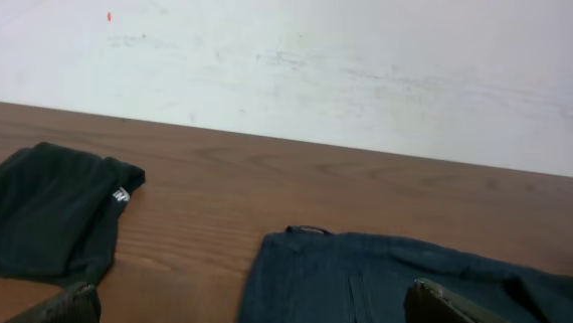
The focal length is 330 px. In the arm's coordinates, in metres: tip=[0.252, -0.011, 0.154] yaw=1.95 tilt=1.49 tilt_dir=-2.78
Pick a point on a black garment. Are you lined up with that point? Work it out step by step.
Black garment: pixel (28, 226)
Spot straight below the gripper: below the picture
Offset right in the picture ≈ -0.186 m
Offset up in the picture ≈ 0.172 m
Picture right, in the arm's axes = (cos(yaw), sin(yaw)) = (cos(1.95), sin(1.95)) = (-0.370, 0.929)
Picture up, in the arm's axes = (-sin(yaw), cos(yaw)) = (-0.929, -0.370)
Move = offset right · picture right + offset up · picture up = -0.186 · (-0.370, 0.929) + 0.172 · (-0.929, -0.370) = (-0.091, -0.236) m
Goal = tip + move = (0.252, -0.011) + (-0.091, -0.236) = (0.161, -0.247) m
Length of the move = √((-0.091)² + (-0.236)²) = 0.253 m
Lined up (within 0.02 m)? 0.253 ≥ 0.02, so no
